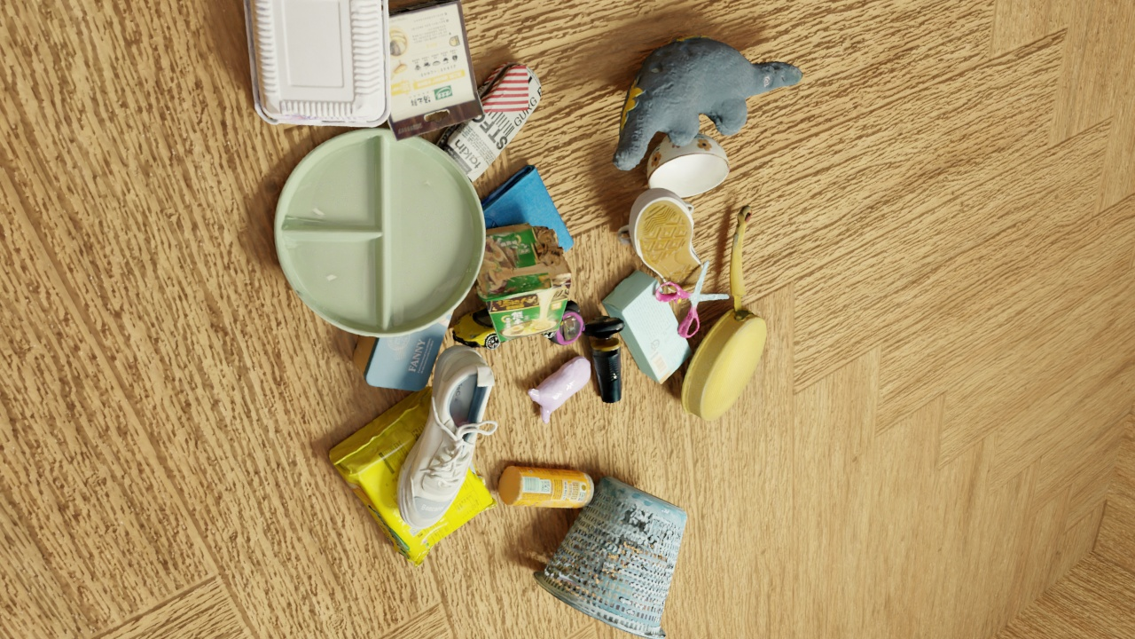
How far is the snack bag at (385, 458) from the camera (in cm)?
109.4
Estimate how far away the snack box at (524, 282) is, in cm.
100.1
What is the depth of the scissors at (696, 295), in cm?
120.2
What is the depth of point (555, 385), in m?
1.17
